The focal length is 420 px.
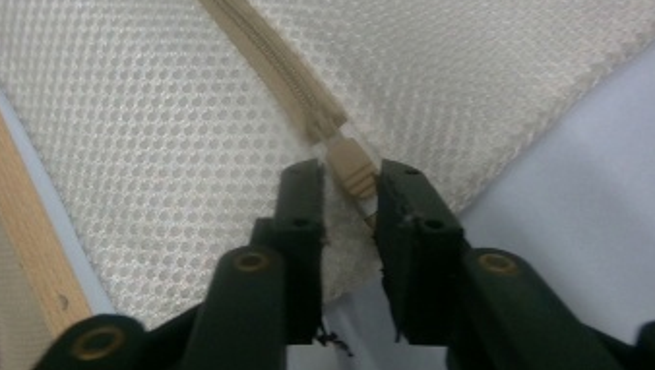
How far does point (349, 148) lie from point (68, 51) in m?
0.090

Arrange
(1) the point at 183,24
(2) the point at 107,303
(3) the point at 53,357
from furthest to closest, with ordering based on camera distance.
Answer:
(1) the point at 183,24, (2) the point at 107,303, (3) the point at 53,357

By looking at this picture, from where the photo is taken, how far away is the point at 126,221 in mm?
105

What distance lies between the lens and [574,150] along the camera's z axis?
0.135 meters

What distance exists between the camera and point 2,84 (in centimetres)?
13.3

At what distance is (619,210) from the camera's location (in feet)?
0.427

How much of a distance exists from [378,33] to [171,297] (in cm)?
9.4

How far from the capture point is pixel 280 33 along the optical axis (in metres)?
0.123

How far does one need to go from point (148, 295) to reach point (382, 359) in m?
0.059

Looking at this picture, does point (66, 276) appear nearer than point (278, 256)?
No

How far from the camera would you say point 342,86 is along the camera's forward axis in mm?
118

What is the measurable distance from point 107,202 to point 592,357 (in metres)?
0.107

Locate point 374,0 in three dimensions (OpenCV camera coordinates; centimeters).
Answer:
(1.5, -5.9, 13.3)

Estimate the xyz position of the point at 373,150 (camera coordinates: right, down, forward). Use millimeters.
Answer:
(12, -9, 113)

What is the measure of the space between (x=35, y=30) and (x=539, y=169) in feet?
0.535

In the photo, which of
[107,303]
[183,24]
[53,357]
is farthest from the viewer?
[183,24]

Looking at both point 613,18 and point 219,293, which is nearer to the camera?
point 219,293

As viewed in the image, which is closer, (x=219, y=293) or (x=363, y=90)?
(x=219, y=293)

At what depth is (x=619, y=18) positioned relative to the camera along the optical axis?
0.461 ft

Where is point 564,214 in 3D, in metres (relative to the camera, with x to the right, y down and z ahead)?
(0.071, 0.009, 0.130)

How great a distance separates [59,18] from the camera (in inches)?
4.85

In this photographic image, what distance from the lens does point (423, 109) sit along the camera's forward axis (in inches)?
4.65
